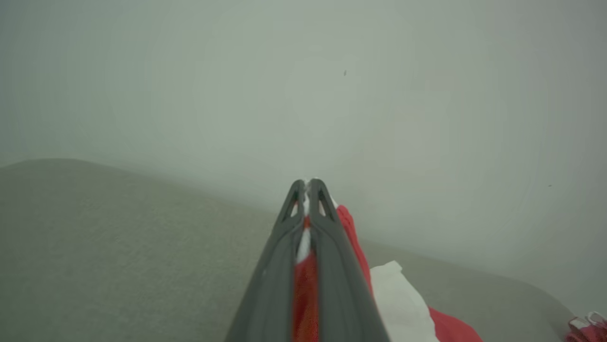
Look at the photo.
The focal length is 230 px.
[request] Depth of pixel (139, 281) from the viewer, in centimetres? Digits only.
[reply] 21.1
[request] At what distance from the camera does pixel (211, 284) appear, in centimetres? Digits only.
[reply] 23.4
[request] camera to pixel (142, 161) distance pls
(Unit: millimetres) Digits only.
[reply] 485
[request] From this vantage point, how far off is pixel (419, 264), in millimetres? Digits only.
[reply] 418
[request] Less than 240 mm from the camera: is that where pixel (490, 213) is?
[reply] No.
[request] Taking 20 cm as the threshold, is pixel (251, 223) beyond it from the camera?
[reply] Yes.
